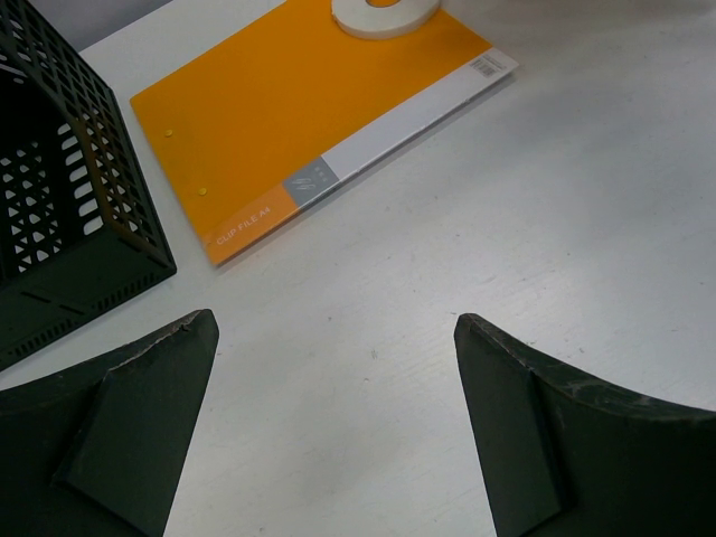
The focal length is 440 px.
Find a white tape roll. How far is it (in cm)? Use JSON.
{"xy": [366, 21], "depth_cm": 43.1}
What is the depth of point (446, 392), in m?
0.309
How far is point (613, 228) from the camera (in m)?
0.326
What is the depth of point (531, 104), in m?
0.377
